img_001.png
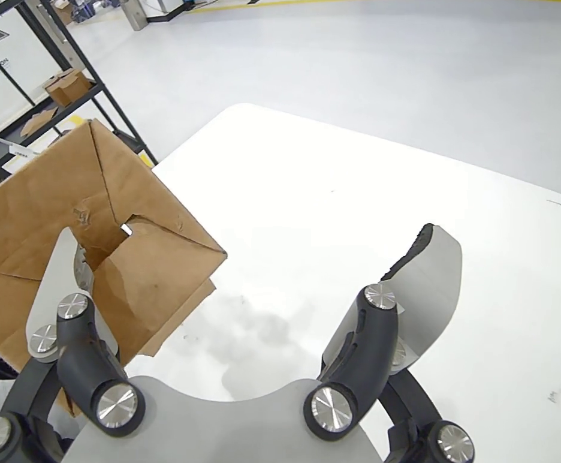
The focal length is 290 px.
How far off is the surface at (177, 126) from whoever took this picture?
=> ~77.1 in
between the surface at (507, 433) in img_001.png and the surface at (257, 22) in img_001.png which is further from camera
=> The surface at (257, 22) in img_001.png
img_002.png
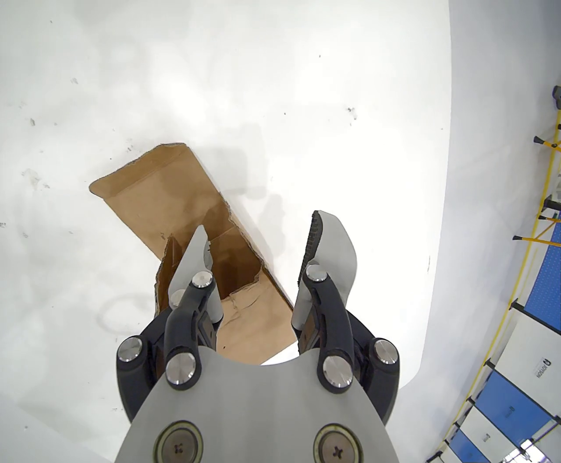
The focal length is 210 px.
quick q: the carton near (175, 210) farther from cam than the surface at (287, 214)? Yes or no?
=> No
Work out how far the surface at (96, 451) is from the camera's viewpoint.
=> ~11.0 in
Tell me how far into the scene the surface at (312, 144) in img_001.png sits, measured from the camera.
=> ~21.3 in
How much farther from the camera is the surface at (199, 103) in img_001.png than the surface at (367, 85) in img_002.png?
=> 74.3 in
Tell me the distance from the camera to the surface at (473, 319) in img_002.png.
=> ~80.8 in
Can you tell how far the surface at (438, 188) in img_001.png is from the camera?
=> ~16.9 in
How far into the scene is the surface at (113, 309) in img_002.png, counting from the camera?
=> ~8.1 in
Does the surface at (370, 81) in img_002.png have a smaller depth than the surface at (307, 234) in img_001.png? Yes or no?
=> Yes
